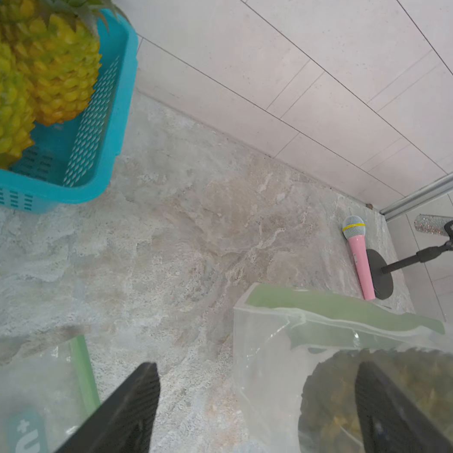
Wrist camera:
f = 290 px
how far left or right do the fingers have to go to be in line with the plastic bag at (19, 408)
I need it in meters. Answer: About 0.188 m left, I think.
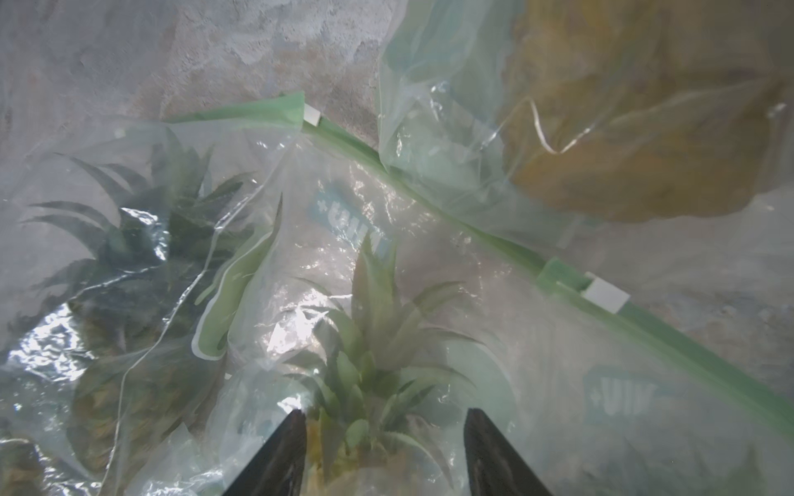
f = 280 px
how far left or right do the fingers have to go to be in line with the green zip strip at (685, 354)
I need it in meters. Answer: About 0.176 m right, I think.
